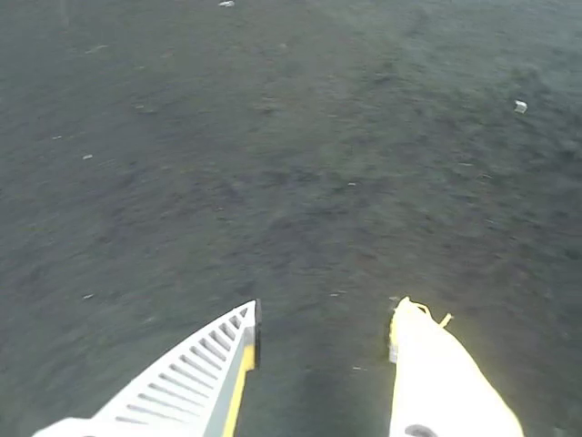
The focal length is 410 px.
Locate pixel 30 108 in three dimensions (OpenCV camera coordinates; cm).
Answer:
(-12.3, -5.2, 20.4)

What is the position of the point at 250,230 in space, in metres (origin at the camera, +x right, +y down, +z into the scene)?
(-0.013, 0.007, 0.177)

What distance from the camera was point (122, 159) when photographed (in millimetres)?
191

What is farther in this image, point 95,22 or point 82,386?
point 95,22

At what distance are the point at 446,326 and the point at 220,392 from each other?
106mm

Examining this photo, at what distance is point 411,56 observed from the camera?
0.214 metres

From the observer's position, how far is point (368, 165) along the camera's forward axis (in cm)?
19.0

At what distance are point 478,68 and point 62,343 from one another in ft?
0.744

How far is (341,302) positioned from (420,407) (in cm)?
8.6

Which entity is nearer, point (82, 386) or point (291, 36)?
point (82, 386)

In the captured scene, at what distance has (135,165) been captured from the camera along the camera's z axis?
190 mm

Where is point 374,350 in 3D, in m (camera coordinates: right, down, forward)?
(0.035, 0.051, 0.157)

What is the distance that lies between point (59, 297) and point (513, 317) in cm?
17.9

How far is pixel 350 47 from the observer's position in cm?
21.7

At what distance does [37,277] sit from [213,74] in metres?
0.124

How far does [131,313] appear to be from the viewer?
0.163m

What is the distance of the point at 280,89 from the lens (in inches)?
8.15

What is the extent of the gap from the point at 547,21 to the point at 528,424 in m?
0.202

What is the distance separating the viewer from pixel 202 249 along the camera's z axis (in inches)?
6.83

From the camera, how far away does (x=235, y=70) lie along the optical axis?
0.212 metres
